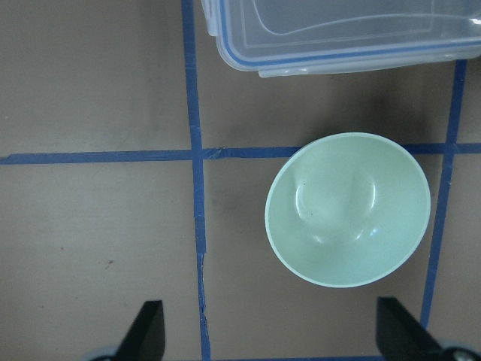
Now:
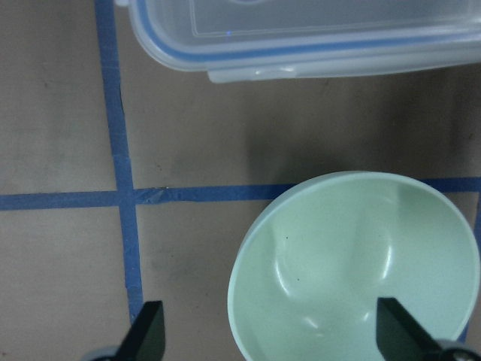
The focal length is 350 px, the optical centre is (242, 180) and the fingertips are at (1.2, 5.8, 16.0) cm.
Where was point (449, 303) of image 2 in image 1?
[409, 228]
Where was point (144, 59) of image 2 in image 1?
[214, 62]
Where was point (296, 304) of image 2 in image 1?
[310, 230]
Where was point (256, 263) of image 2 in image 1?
[282, 200]
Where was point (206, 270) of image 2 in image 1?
[248, 206]
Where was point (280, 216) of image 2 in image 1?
[299, 167]
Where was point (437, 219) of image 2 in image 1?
[405, 170]
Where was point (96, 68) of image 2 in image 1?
[182, 68]
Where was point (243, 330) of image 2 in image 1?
[275, 242]
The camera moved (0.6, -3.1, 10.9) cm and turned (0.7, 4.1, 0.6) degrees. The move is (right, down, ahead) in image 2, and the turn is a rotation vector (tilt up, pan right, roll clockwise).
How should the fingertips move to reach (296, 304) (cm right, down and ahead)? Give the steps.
Match in image 1: (310, 230)
Lens distortion: small
Without the rotation = (310, 230) rotated by (-0.7, -4.1, -0.6) degrees = (285, 233)
Parallax in y = 233 − 304 = -71 px
Pixels from centre = 233 − 180 = 53 px
Depth = (focal length × move down − pixels from centre × move ahead) ÷ parallax = (350 × (-3.1) − 53 × 10.9) ÷ (-71) = (-1085 − 577.7) ÷ (-71) = -1662.7 ÷ (-71) = 23.4 cm
Right of the camera = (x − centre x) × depth ÷ focal length = (296 − 242) × 23.4 ÷ 350 = 3.6 cm
Down from the camera = (y − centre y) × depth ÷ focal length = (304 − 180) × 23.4 ÷ 350 = 8.3 cm
From the fingertips = (right, down, depth) − fingertips = (3.6, 8.3, 23.4) − (1.2, 5.8, 16.0) = (2.4, 2.5, 7.4) cm
Between the fingers? no
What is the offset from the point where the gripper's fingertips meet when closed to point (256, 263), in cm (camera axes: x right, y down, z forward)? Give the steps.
Match in image 1: (282, 200)
Lens distortion: small
Without the rotation = (282, 200) rotated by (-0.7, -4.1, -0.6) degrees = (257, 204)
Parallax in y = 204 − 263 = -59 px
Pixels from centre = 204 − 180 = 24 px
Depth = (focal length × move down − pixels from centre × move ahead) ÷ parallax = (350 × (-3.1) − 24 × 10.9) ÷ (-59) = (-1085 − 261.6) ÷ (-59) = -1346.6 ÷ (-59) = 22.8 cm
Right of the camera = (x − centre x) × depth ÷ focal length = (256 − 242) × 22.8 ÷ 350 = 0.9 cm
Down from the camera = (y − centre y) × depth ÷ focal length = (263 − 180) × 22.8 ÷ 350 = 5.4 cm
From the fingertips = (right, down, depth) − fingertips = (0.9, 5.4, 22.8) − (1.2, 5.8, 16.0) = (-0.3, -0.4, 6.8) cm
Between the fingers? no
